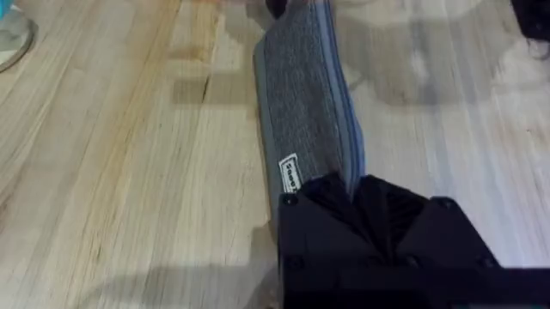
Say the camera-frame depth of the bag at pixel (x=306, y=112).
I'd estimate 220 mm.

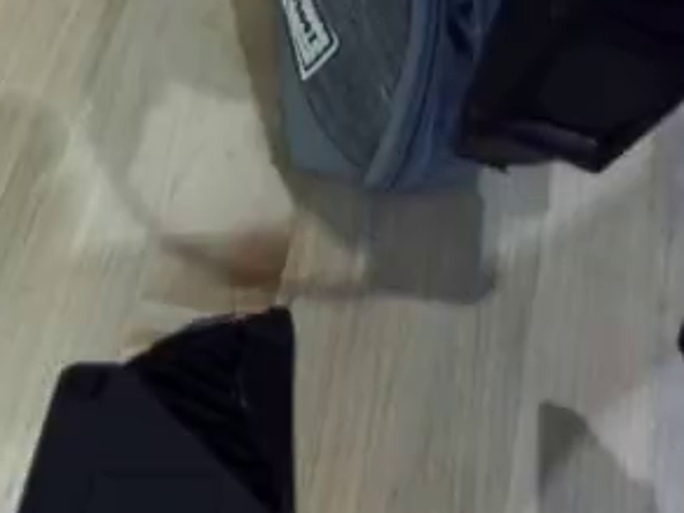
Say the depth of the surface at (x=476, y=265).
I'd estimate 319 mm.

